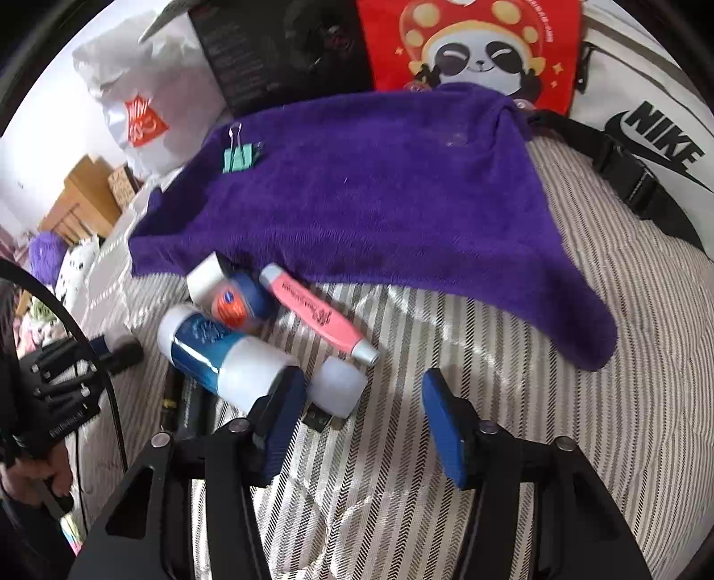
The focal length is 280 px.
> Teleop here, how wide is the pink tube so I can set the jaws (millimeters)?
15 mm
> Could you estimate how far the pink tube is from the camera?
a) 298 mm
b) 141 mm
b)
